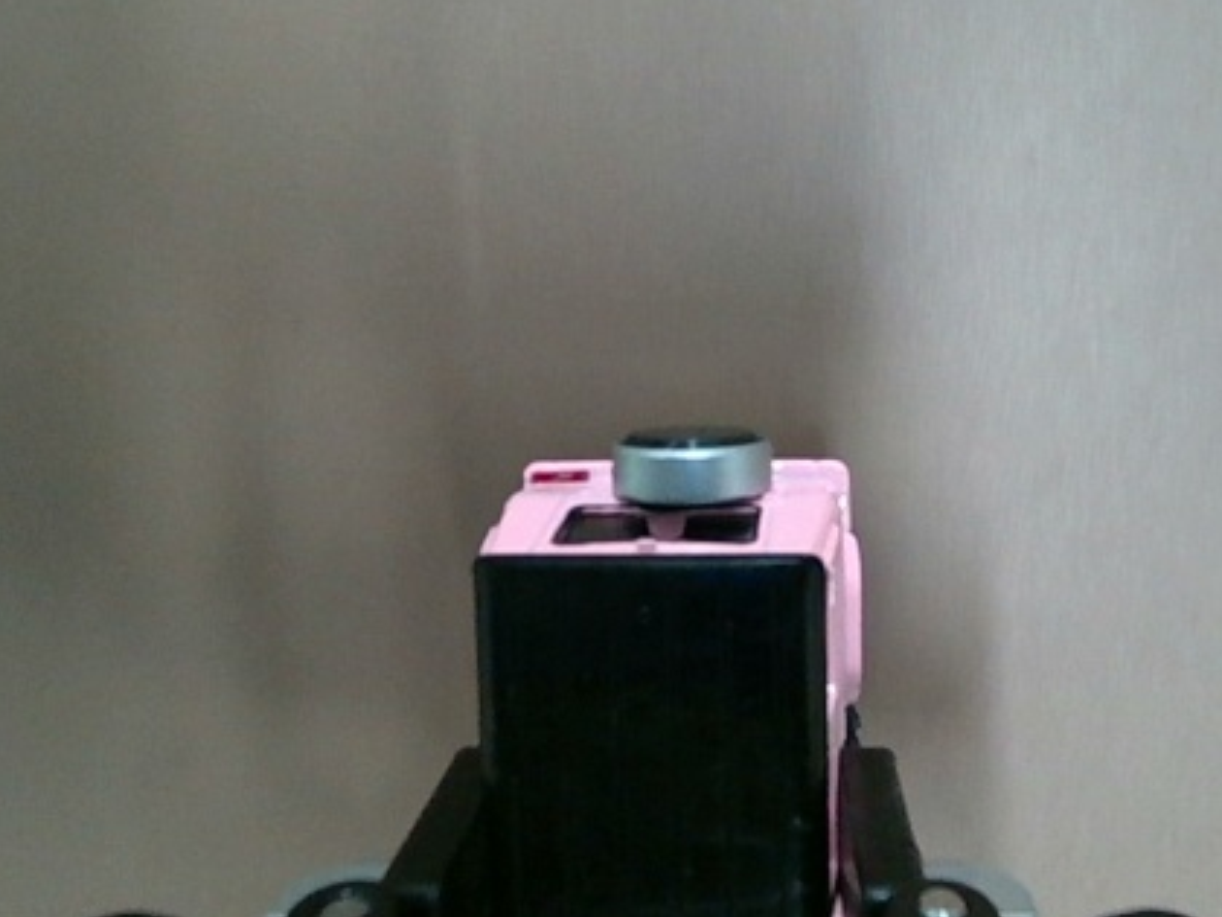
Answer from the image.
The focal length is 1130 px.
What is the longest measurement of the grey knob? Answer in meters. 0.019
